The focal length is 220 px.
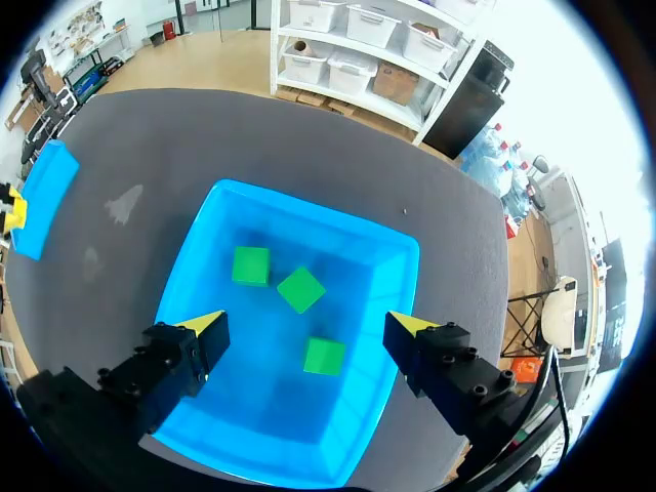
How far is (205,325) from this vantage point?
0.256 feet

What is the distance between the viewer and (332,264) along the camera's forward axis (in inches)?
8.24

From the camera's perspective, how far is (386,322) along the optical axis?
102mm

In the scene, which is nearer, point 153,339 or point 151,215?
point 153,339

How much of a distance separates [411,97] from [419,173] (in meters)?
1.456

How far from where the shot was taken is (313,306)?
0.640 feet

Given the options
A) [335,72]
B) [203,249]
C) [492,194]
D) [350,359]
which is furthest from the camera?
[335,72]

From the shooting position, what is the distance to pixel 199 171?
0.235 meters

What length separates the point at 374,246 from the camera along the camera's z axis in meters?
0.170

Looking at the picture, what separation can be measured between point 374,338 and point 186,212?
0.233 metres

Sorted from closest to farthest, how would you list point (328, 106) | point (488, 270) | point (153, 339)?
point (153, 339), point (488, 270), point (328, 106)

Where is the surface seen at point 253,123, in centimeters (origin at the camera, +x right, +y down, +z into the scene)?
(-8.9, -16.7, 27.0)

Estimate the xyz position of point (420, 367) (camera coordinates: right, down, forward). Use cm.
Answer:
(4.1, 4.9, 6.6)

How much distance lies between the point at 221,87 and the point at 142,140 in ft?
5.287

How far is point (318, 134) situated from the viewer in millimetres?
273

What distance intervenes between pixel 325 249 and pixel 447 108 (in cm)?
138.9

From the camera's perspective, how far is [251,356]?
0.569 feet

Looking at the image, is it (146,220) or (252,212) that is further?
(146,220)

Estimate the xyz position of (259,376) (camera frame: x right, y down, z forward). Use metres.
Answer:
(-0.052, 0.127, 0.167)

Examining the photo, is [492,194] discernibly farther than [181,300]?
Yes

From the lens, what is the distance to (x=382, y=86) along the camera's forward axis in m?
1.113

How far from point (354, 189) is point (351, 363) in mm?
190

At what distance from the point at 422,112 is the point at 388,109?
0.970ft
